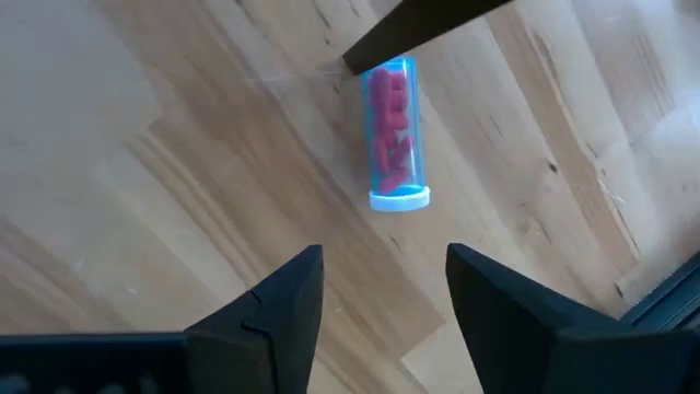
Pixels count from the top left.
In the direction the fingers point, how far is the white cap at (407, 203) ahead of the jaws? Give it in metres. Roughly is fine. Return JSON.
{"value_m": 0.05}
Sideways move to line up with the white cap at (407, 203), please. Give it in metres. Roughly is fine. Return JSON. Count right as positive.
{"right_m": 0.01}
